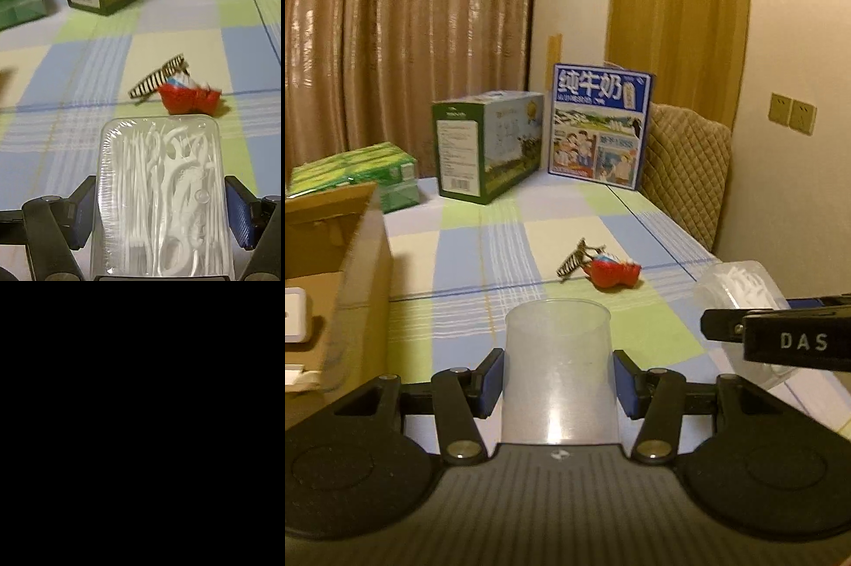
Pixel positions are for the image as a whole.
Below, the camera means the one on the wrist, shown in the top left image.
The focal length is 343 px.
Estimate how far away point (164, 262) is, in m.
0.109
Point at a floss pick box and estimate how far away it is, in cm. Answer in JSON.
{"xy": [160, 197], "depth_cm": 12.4}
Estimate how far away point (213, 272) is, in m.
0.106
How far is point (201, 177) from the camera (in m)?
0.128
